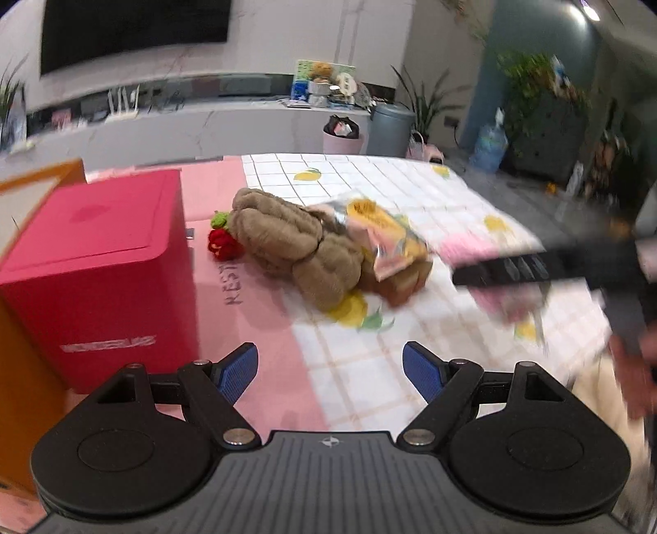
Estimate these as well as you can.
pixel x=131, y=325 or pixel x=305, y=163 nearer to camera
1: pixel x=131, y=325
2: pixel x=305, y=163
1
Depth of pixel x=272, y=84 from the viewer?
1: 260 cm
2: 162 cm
2
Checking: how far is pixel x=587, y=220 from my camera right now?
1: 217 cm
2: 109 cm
1
